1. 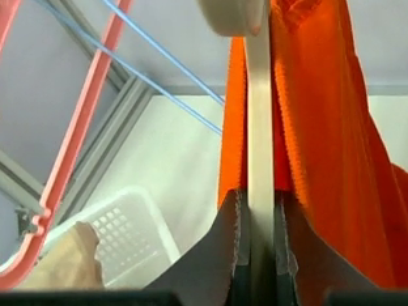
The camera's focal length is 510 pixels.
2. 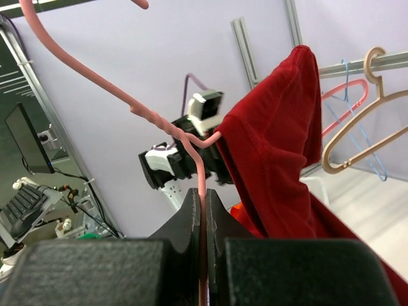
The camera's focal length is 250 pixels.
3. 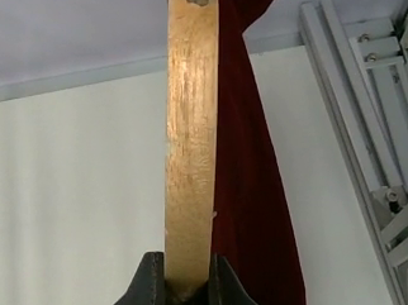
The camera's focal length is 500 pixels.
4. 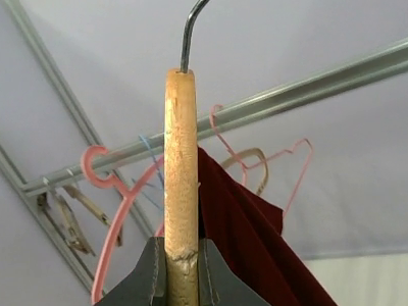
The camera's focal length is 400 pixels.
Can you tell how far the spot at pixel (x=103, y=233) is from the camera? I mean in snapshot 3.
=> It's about 55.8 centimeters away.
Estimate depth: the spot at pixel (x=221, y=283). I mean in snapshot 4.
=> 9.4 centimeters from the camera.
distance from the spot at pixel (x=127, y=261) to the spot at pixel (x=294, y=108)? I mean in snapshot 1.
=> The distance is about 61.8 centimeters.
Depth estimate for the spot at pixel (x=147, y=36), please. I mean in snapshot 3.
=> Somewhere near 63.5 centimeters.
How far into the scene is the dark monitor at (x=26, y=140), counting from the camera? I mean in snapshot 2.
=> 72.2 centimeters.
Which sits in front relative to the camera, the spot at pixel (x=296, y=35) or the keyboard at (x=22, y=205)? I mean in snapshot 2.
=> The keyboard at (x=22, y=205) is nearer.
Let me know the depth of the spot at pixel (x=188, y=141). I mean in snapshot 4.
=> The camera is 13.3 centimeters from the spot at pixel (x=188, y=141).
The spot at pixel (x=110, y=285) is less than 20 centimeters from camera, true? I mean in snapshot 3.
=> no
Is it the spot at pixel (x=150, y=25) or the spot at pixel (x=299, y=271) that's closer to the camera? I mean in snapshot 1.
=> The spot at pixel (x=299, y=271) is closer.
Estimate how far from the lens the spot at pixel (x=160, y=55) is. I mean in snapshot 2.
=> Roughly 88.6 centimeters from the viewpoint.
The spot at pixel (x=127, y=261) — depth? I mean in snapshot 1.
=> The depth is 72.7 centimeters.
